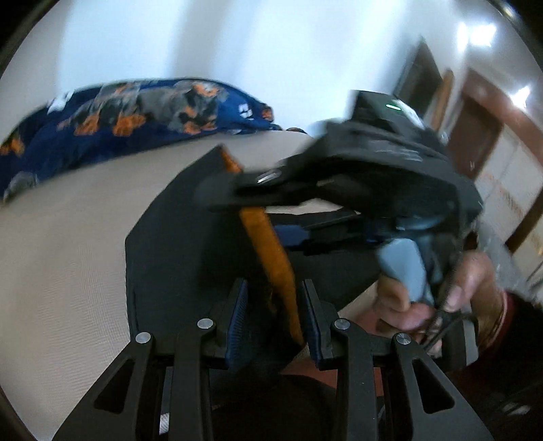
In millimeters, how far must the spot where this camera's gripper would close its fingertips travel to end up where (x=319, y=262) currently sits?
185

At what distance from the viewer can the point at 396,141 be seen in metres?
0.071

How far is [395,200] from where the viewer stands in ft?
0.272

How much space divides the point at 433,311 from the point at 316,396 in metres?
0.160

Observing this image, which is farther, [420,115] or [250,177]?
[420,115]

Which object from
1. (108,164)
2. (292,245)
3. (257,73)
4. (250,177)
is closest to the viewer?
(250,177)

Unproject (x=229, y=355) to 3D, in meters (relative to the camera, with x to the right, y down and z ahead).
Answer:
(-0.016, 0.047, 0.068)

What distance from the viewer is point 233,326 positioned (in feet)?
0.262

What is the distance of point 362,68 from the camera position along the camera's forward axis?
74.8cm

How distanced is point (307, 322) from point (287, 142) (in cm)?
64.8

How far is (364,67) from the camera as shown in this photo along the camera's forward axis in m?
0.746

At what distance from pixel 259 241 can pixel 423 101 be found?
1.972m

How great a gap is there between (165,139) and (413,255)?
1.701 ft

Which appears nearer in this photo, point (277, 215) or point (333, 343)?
point (333, 343)

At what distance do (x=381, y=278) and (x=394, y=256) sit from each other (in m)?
0.019

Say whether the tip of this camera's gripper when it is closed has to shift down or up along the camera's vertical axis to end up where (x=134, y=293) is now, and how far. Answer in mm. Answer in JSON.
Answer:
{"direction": "down", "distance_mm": 36}

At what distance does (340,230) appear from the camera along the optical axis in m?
0.153

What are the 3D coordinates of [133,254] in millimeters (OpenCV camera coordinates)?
(-169, 30, 212)

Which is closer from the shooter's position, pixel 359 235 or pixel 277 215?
pixel 359 235

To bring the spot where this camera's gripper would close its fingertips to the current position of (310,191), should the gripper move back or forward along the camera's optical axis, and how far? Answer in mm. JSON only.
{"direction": "back", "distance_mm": 41}

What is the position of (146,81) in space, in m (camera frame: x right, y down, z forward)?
(-0.339, -0.400, 0.377)

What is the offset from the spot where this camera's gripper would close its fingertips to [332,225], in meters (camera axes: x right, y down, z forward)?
(0.047, -0.038, 0.025)

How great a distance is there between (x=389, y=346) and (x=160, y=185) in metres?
0.393

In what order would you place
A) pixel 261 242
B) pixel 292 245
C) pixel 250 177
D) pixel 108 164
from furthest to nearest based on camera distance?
pixel 108 164 > pixel 292 245 > pixel 261 242 > pixel 250 177

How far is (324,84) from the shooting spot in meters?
0.743

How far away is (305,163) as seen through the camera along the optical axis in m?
0.073

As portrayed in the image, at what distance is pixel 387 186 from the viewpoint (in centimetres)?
7.7
